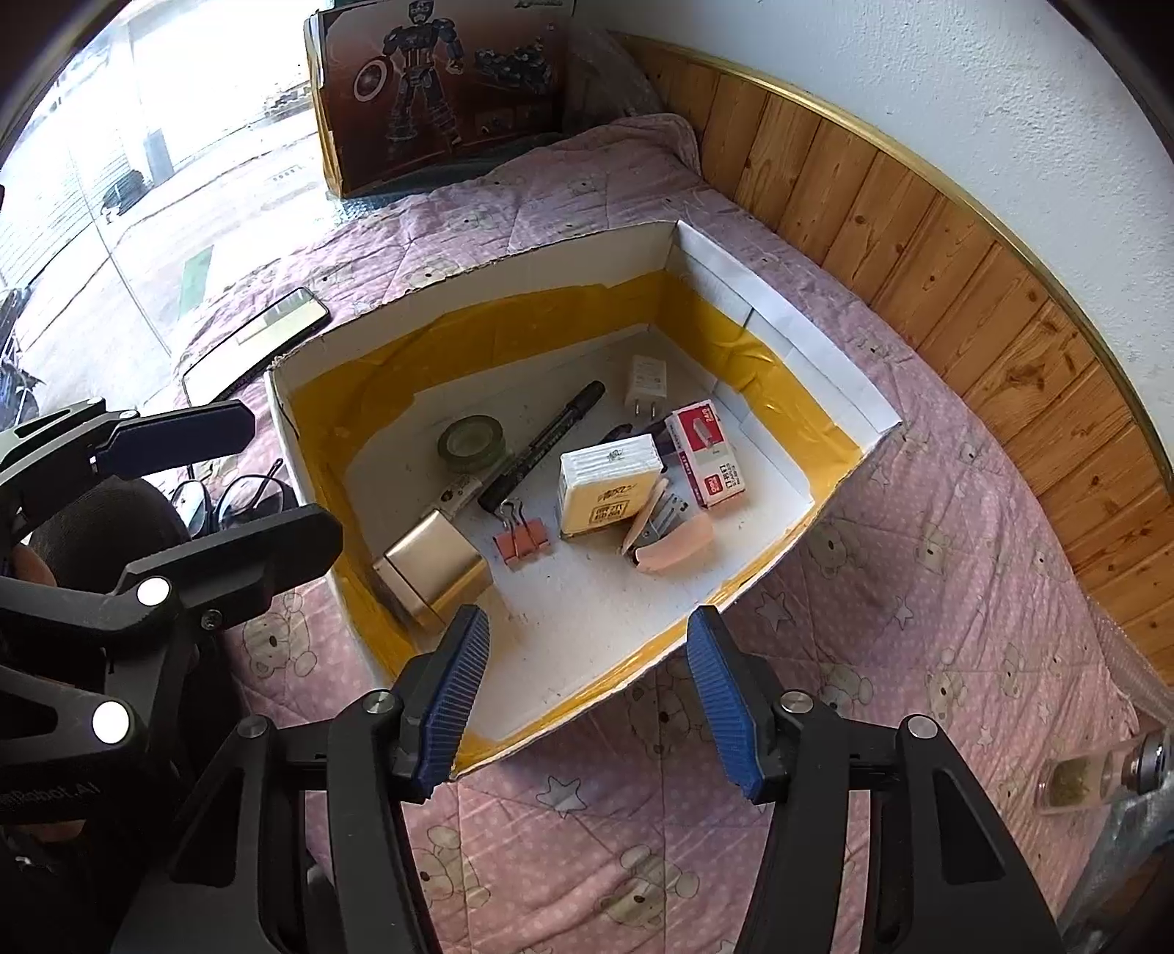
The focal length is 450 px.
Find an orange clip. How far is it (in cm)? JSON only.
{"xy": [522, 541], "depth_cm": 28.5}
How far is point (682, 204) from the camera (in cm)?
54.0
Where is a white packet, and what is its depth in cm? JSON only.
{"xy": [610, 492], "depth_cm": 24.9}
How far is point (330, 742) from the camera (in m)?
0.063
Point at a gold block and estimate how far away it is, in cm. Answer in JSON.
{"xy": [434, 580], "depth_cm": 22.8}
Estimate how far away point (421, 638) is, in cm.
24.6
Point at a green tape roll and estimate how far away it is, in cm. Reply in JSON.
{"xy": [474, 442], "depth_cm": 31.0}
